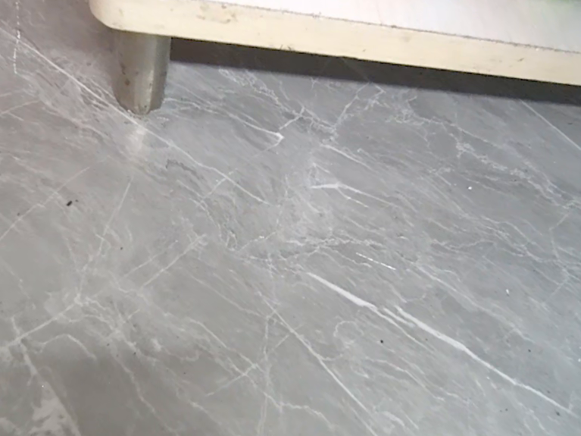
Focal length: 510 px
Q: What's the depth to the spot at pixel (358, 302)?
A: 21.7 cm
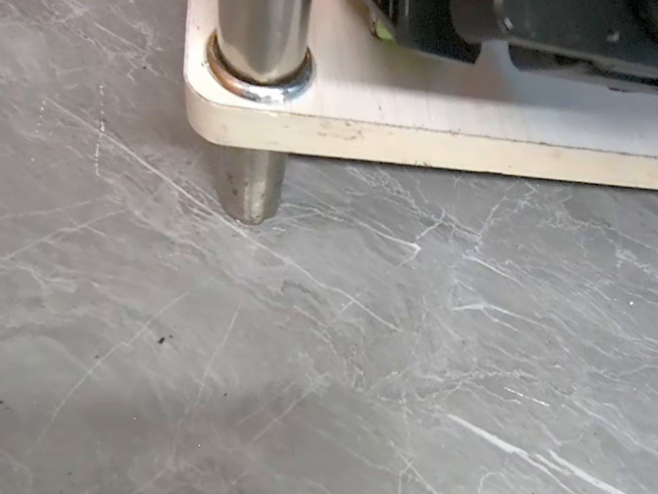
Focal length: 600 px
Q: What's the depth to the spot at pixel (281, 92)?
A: 18.0 cm
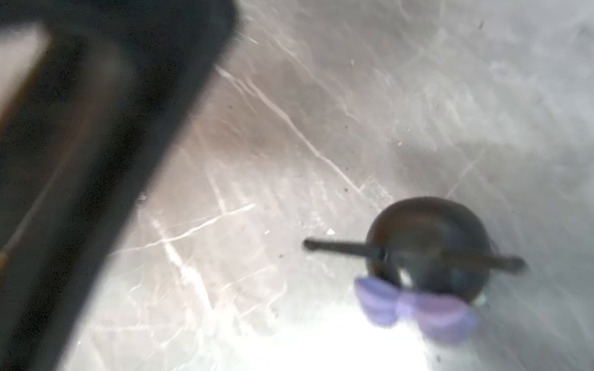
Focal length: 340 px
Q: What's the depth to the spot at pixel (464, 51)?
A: 12.5 cm
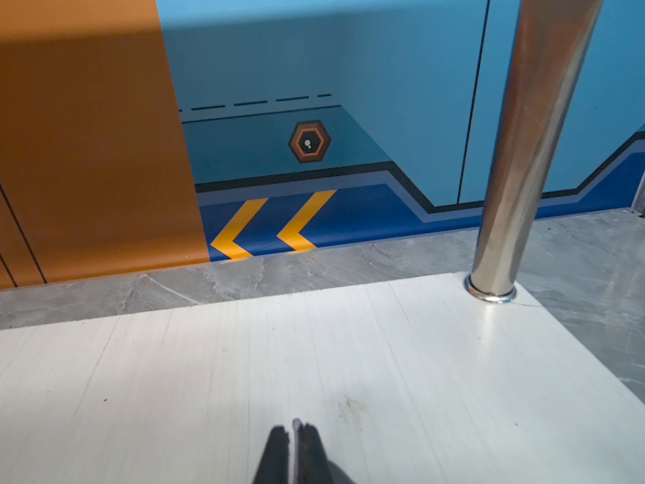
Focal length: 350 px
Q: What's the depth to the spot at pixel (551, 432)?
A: 15.9 cm
